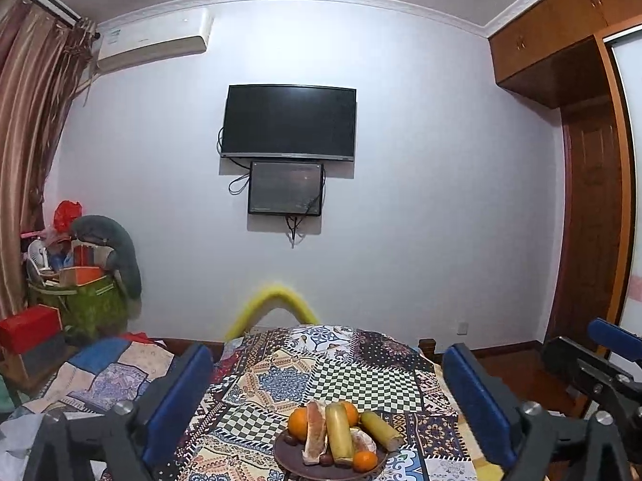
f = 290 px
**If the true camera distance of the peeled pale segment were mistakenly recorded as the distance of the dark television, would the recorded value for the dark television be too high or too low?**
too low

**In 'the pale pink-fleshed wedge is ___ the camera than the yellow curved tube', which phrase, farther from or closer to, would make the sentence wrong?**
farther from

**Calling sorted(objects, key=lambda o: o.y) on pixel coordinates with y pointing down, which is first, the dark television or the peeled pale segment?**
the dark television

